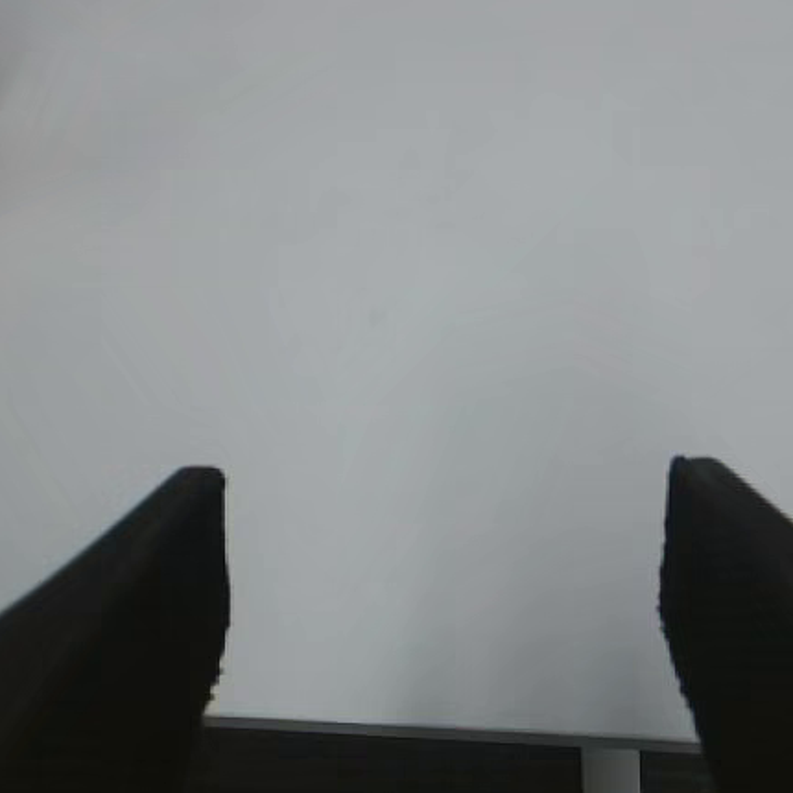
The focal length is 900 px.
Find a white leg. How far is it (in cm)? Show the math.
Location: (611, 781)
Opposite edges: (584, 783), (639, 781)
Apparent size = √((639 − 584)² + (783 − 781)²) = 55 px
True size ≈ 2.2 cm
Distance from the camera = focal length × true size / apparent size = 900 × 2.2 / 55 = 36.0 cm
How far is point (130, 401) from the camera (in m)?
0.39
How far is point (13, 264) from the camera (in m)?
0.43
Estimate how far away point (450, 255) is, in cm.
44.7
